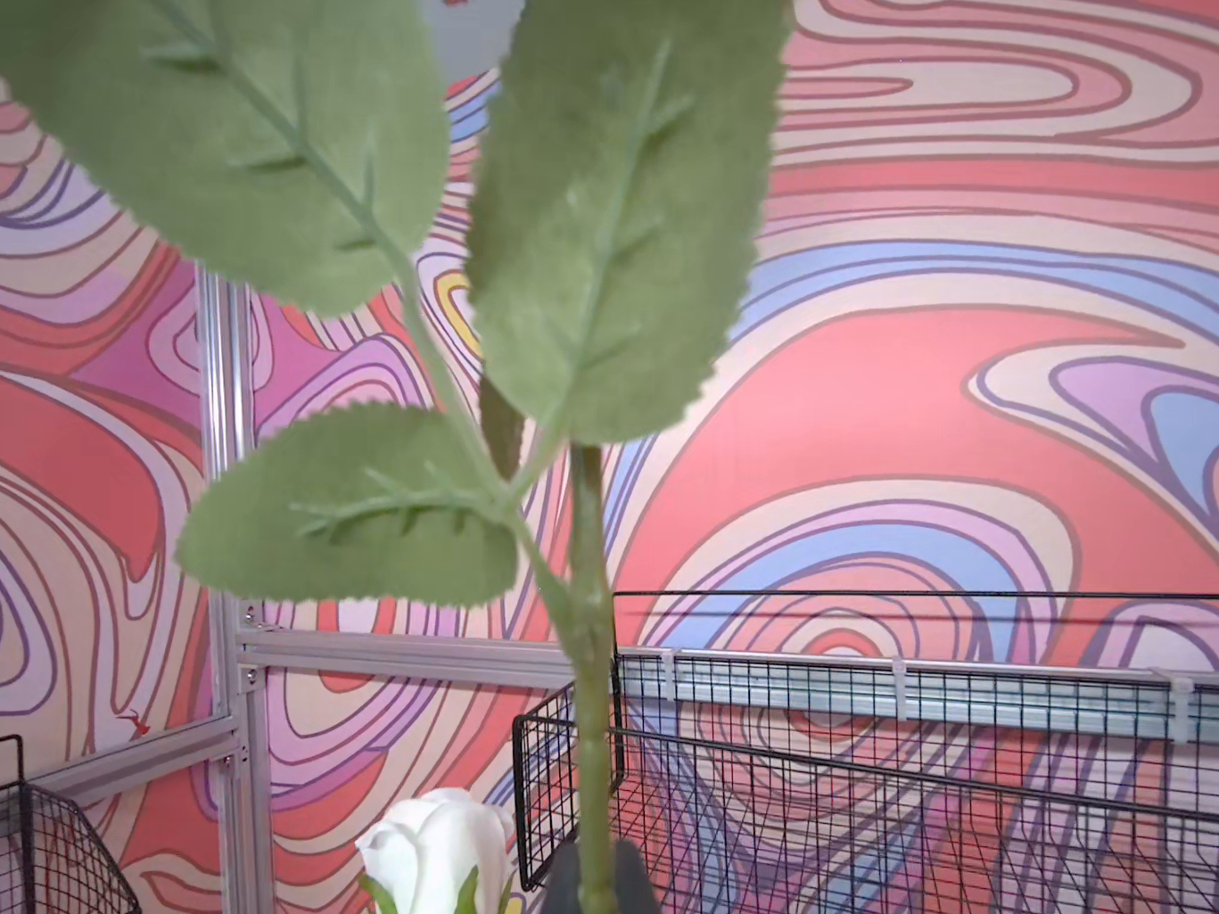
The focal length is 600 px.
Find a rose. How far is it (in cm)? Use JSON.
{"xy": [436, 863], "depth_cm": 20.0}
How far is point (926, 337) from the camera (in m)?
0.411
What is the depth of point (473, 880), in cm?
20.6
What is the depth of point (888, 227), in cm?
42.1
